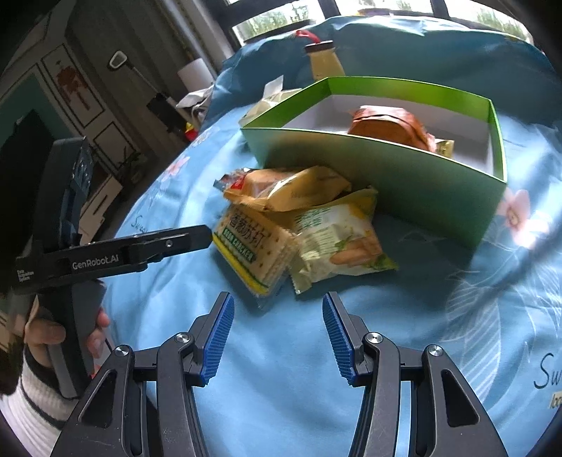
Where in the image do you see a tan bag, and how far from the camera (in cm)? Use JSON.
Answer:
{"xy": [291, 187], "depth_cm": 15.7}

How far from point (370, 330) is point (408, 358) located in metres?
0.059

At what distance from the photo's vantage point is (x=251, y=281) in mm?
165

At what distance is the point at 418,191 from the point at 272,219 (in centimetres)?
11.8

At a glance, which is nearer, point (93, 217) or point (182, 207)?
point (182, 207)

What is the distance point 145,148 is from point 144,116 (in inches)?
18.26

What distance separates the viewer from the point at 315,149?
17.7 centimetres

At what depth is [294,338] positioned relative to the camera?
0.461 ft

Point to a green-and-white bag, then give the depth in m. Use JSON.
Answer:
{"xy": [337, 239], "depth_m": 0.148}

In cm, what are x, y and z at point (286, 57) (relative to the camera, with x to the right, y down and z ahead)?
(2.0, -50.6, 44.0)

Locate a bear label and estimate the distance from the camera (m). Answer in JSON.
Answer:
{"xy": [321, 61], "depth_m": 0.310}

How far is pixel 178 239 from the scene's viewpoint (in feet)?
0.442

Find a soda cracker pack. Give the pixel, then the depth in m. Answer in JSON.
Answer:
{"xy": [253, 249], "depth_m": 0.173}

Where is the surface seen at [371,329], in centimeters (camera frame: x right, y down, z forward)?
(6.0, 5.8, 12.4)

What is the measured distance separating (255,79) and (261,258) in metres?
0.639

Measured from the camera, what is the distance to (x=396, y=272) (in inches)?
5.55

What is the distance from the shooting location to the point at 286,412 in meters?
0.108

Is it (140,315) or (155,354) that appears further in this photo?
(140,315)

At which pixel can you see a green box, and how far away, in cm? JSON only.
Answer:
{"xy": [415, 183], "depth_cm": 12.8}

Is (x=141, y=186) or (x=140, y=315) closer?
(x=140, y=315)

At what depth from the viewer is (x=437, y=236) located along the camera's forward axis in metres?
0.143

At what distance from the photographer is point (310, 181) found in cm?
17.2

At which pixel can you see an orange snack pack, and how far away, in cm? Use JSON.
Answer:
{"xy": [386, 123], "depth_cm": 13.9}
